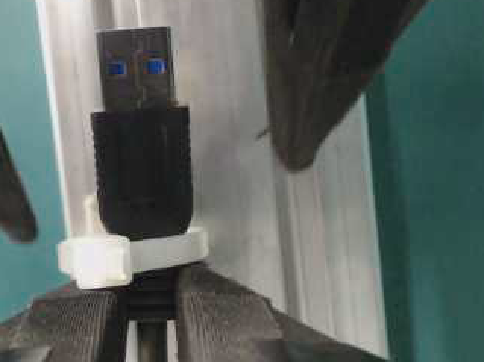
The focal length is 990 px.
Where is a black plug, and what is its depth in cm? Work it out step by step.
Pixel: (141, 134)
Edges: (132, 28), (149, 237)
Span in the image = sqrt((149 - 132)**2 + (237 - 28)**2) = 210 px
Actual span ~ 3.3 cm
Depth = focal length * actual span / span in the image = 990 * 3.3 / 210 = 15.6 cm
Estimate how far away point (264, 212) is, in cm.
19.8
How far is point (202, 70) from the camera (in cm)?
19.2
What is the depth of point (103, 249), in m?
0.149
